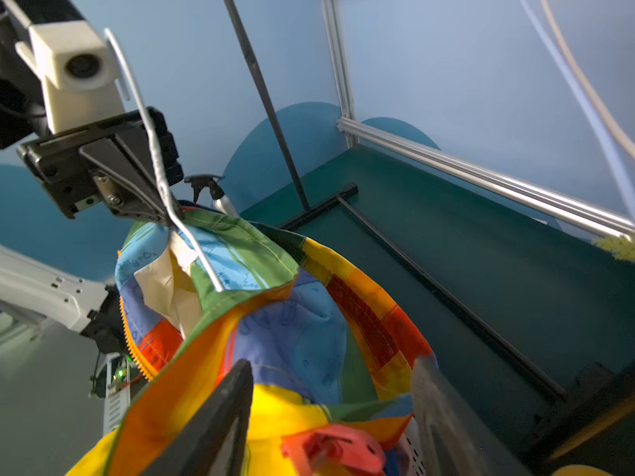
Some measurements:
From the camera, how far is pixel (432, 54)? [cm]
56.7 centimetres.
Work out whether pixel (547, 251) or pixel (275, 28) is the more distant one.
Pixel (275, 28).
Which is farther out, pixel (97, 404) or pixel (408, 346)?
Pixel (97, 404).
How far does the camera sit from pixel (517, 40)? [cm]
42.6 centimetres.
Guess how far pixel (177, 102) is from the lens. [cm]
67.2 centimetres.
What distance is there between pixel (275, 28) and pixel (97, 404)? [cm]
89.4 centimetres.
Could you tell me how far apart pixel (177, 102) and pixel (517, 40) really are? [cm]
73.6 centimetres.
